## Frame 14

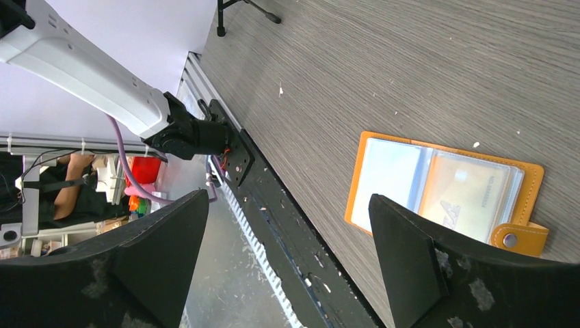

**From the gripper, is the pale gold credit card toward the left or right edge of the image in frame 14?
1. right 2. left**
1

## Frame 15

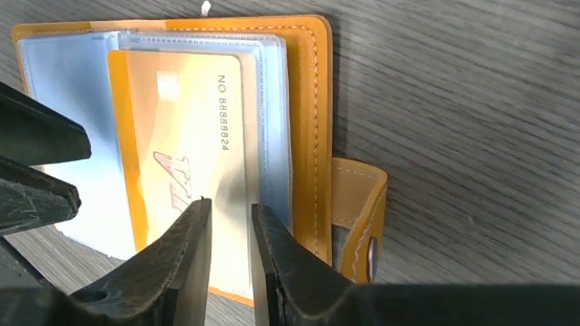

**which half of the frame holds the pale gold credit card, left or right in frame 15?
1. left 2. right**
1

